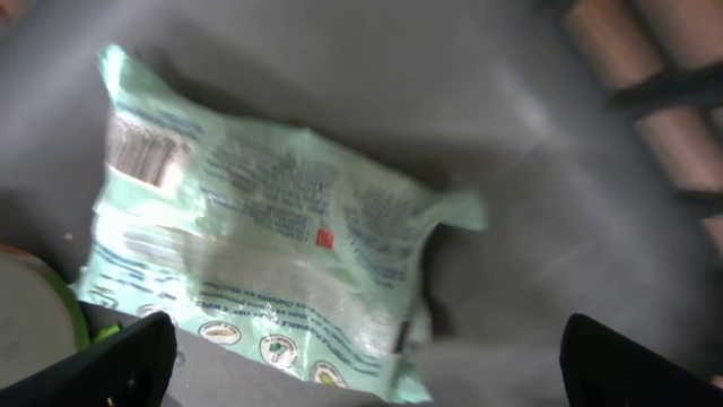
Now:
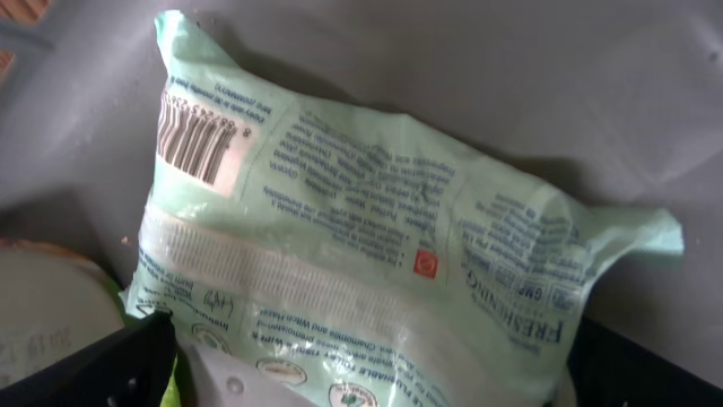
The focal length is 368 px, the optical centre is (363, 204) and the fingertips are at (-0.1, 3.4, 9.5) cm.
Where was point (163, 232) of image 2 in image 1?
[119, 226]
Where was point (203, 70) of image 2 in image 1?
[146, 98]
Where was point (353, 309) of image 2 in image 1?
[274, 276]
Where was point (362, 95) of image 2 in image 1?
[276, 111]
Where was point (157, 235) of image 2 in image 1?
[114, 229]
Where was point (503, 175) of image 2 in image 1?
[375, 172]
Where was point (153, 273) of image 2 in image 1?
[109, 260]
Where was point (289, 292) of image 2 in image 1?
[224, 266]
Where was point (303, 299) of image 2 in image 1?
[235, 271]
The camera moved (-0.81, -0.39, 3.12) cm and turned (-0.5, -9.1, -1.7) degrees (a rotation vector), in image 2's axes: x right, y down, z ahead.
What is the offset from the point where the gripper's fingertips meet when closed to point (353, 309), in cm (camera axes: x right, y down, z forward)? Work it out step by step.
In image 1: (274, 276)
Lens distortion: small
Corrected for the turn = (274, 276) rotated by (0.5, 9.1, 1.7) degrees = (332, 269)
Shift in y = 269 - 309 = -40 px
Pixels from centre = 269 - 204 = 65 px
Depth = (focal length · move down - pixels from centre · move ahead) / shift = (368 · (-0.39) - 65 · 3.12) / (-40) = (-143.52 - 202.8) / (-40) = -346.32 / (-40) = 8.7 cm
Right of the camera = (x - centre x) · depth / focal length = (353 - 363) · 8.7 / 368 = -0.2 cm
Down from the camera = (y - centre y) · depth / focal length = (309 - 204) · 8.7 / 368 = 2.5 cm
Offset = (right, down, depth) - fingertips = (-0.2, 2.5, 8.7) - (-0.1, 3.4, 9.5) = (-0.1, -0.9, -0.8) cm
Would the fingertips close on that exact spot? maybe
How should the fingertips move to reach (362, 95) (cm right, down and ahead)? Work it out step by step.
In image 1: (276, 111)
Lens distortion: small
Corrected for the turn = (276, 111) rotated by (0.5, 9.1, 1.7) degrees = (339, 108)
Shift in x = 339 - 362 = -23 px
Pixels from centre = 339 - 363 = -24 px
Depth = (focal length · move right - pixels from centre · move ahead) / shift = (368 · (-0.81) - (-24) · 3.12) / (-23) = (-298.08 - (-74.88)) / (-23) = -223.2 / (-23) = 9.7 cm
Right of the camera = (x - centre x) · depth / focal length = (362 - 363) · 9.7 / 368 = 0.0 cm
Down from the camera = (y - centre y) · depth / focal length = (95 - 204) · 9.7 / 368 = -2.9 cm
Offset = (right, down, depth) - fingertips = (0.0, -2.9, 9.7) - (-0.1, 3.4, 9.5) = (0.1, -6.3, 0.2) cm
Would the fingertips close on that exact spot? no
